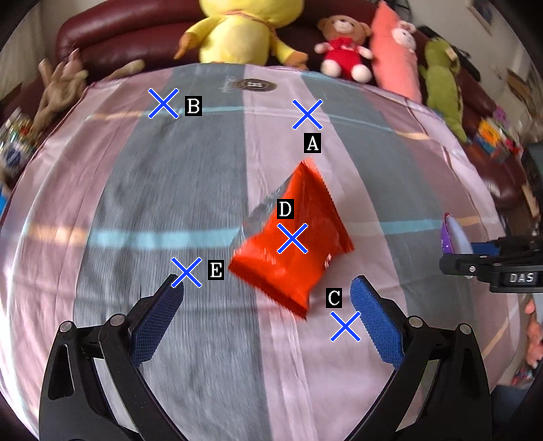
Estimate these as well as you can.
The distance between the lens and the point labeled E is 14.7 cm.
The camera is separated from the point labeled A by 29.5 cm.
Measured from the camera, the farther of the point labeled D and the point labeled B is the point labeled B.
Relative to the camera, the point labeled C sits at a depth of 13.6 cm.
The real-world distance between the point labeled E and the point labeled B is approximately 28.6 cm.
